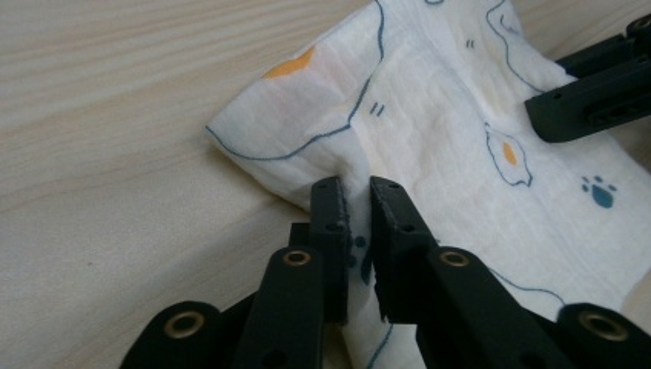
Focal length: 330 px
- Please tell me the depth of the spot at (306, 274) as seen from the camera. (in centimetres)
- 6.3 cm
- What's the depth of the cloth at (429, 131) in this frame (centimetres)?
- 11.6 cm
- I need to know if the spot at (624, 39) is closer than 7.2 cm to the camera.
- nope
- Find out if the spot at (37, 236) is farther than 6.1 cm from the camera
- yep
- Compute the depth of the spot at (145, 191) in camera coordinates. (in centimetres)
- 10.2 cm
